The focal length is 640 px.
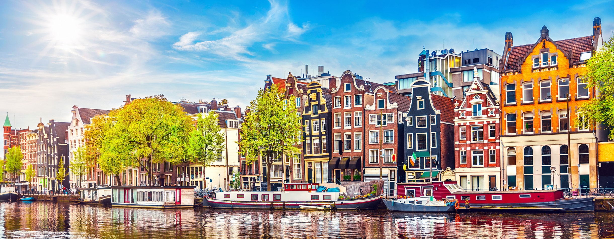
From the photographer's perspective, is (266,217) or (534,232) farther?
(266,217)

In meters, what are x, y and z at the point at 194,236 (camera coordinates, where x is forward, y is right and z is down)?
(48.84, -8.57, 8.88)

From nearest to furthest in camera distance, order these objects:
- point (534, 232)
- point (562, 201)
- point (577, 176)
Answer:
point (534, 232)
point (562, 201)
point (577, 176)

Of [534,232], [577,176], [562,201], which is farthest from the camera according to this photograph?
[577,176]

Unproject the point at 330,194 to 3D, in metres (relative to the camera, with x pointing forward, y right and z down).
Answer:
(71.62, 2.65, 8.33)

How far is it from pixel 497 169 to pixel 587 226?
2802cm

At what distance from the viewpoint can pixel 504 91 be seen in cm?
7662

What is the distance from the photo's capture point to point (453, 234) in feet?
153

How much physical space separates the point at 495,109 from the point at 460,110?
13.5 feet

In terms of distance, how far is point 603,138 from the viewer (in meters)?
72.6

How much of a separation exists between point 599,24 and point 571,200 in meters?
25.5

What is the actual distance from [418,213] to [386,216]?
5.07 metres

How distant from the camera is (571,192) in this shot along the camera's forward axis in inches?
2640

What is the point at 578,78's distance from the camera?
7169 cm

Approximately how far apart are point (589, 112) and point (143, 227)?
146 feet

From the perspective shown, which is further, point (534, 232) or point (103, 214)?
point (103, 214)

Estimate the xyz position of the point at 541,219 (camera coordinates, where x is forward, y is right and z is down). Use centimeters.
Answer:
(5503, 2013, 860)

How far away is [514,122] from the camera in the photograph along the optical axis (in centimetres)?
7619

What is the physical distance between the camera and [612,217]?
176 feet

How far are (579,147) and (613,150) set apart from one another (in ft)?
11.3

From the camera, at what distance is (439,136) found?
79500 mm

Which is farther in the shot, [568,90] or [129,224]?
[568,90]

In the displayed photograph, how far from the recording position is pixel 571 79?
236 ft
